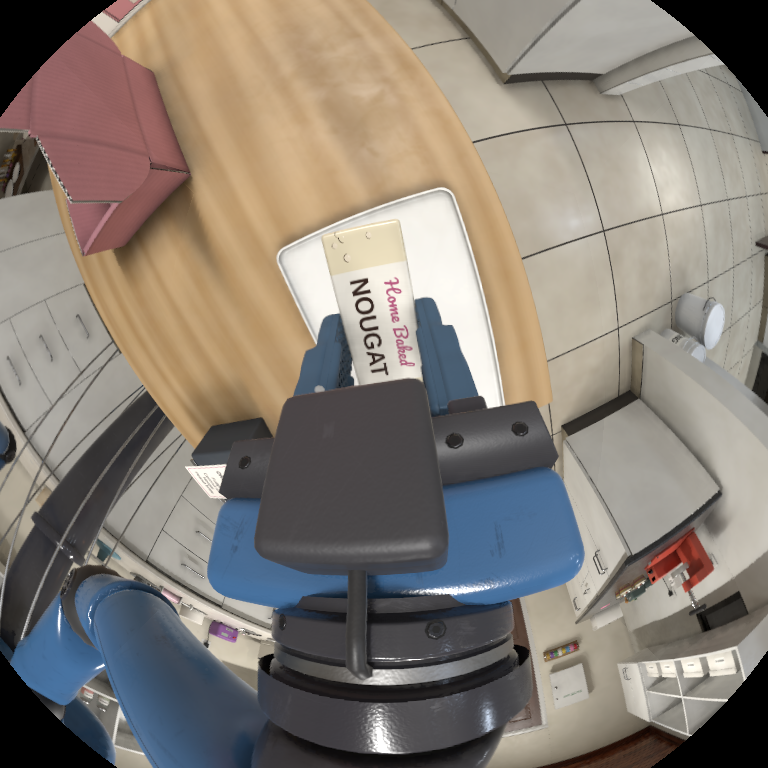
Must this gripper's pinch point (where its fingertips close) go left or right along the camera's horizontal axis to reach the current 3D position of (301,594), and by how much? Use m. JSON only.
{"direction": "left", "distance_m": 0.017}

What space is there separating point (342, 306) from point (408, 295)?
0.035 m

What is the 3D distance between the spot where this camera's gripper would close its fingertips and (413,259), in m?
0.161

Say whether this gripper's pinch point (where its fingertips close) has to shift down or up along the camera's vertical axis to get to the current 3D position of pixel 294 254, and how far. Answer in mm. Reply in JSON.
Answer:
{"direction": "up", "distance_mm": 109}

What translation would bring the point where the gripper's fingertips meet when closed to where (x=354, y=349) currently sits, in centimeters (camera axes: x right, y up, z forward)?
(-1.5, -1.3, -0.1)

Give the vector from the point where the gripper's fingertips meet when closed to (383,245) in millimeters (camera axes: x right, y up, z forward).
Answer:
(1, 35, -29)

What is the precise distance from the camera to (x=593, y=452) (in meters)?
1.126

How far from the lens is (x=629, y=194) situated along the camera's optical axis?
731 millimetres

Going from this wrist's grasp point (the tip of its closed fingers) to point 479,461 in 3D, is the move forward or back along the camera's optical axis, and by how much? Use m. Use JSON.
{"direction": "back", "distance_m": 0.092}

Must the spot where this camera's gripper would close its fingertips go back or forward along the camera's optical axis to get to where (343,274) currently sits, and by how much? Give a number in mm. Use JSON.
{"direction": "back", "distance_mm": 21}

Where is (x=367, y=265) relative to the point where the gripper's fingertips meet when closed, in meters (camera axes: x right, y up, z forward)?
(-0.007, 0.027, -0.024)

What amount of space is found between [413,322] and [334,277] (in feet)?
0.155

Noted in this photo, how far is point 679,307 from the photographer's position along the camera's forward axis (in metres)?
0.940

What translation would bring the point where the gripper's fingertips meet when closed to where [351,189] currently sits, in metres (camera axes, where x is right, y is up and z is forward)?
(-0.032, 0.170, 0.088)

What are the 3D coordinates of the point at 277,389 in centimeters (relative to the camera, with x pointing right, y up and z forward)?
(-14.5, -0.7, 36.6)

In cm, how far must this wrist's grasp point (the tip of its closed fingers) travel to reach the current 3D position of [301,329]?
19.7

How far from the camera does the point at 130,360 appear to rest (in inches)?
13.53

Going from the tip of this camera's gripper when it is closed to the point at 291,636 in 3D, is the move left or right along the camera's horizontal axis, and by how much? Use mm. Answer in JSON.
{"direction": "left", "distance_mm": 17}

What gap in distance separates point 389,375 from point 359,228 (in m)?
0.082

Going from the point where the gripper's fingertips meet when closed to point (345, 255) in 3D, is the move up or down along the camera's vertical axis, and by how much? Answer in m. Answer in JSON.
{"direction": "up", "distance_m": 0.031}
